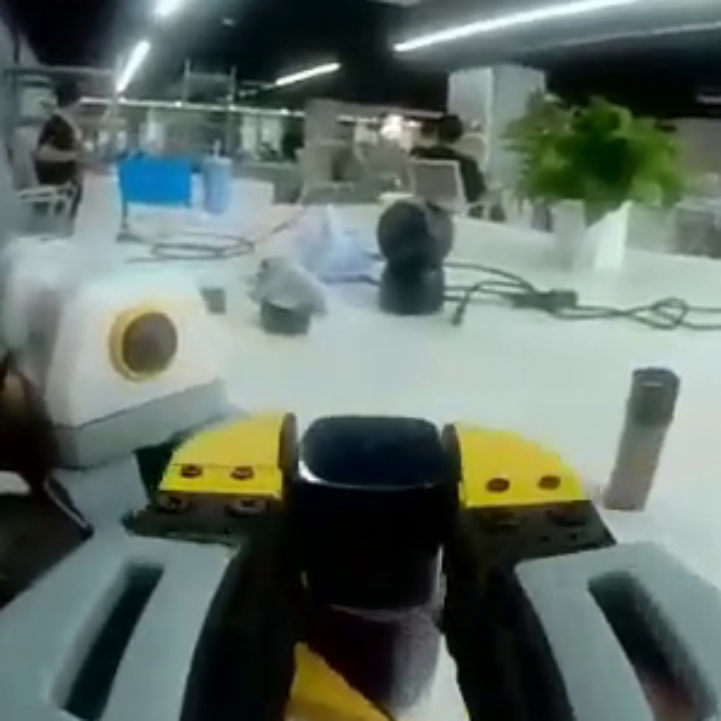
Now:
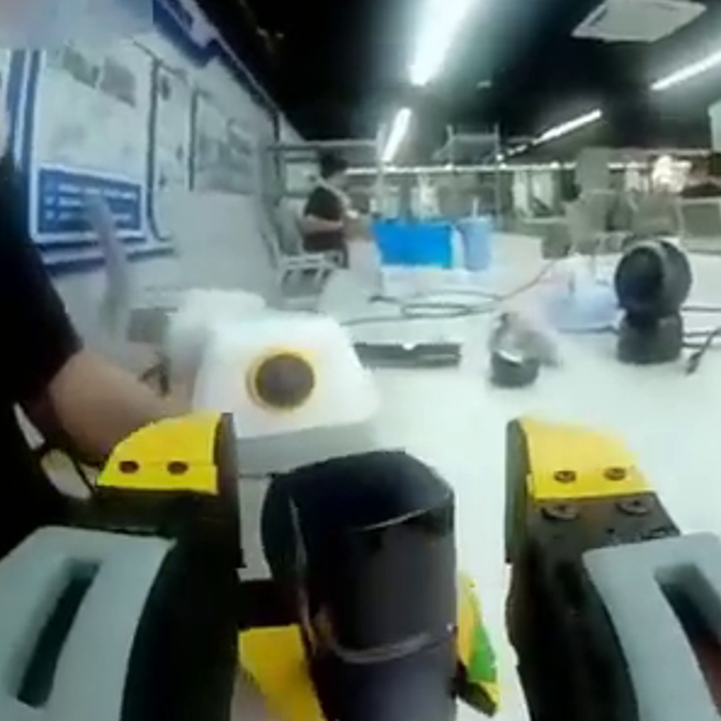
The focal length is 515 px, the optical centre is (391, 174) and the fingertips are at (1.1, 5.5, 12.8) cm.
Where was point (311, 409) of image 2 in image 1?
[175, 372]
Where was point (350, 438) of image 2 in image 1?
[205, 401]
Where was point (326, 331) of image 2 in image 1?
[183, 286]
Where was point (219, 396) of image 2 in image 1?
[86, 363]
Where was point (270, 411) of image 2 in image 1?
[134, 377]
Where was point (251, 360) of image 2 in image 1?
[114, 321]
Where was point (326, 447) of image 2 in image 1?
[185, 413]
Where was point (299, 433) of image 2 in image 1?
[167, 407]
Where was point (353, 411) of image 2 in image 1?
[215, 376]
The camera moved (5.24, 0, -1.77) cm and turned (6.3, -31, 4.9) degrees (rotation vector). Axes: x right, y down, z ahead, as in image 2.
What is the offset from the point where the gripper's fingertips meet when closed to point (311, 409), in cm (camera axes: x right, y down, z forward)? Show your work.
Same point in image 1: (175, 372)
Lens distortion: too large to triangulate
Depth by eye ≈ 18.3 cm
Right of the camera ≈ -3.1 cm
Down from the camera ≈ 9.1 cm
From the fingertips = (right, down, depth) - fingertips = (-3.1, 9.1, 18.3) - (1.1, 5.5, 12.8) = (-4.2, 3.6, 5.5) cm
Would the fingertips close on that exact spot? no
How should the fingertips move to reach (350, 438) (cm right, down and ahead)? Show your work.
Same point in image 1: (205, 401)
Lens distortion: too large to triangulate
Depth by eye ≈ 19.0 cm
Right of the camera ≈ -1.7 cm
Down from the camera ≈ 10.8 cm
From the fingertips = (right, down, depth) - fingertips = (-1.7, 10.8, 19.0) - (1.1, 5.5, 12.8) = (-2.8, 5.3, 6.2) cm
Would the fingertips close on that exact spot? no
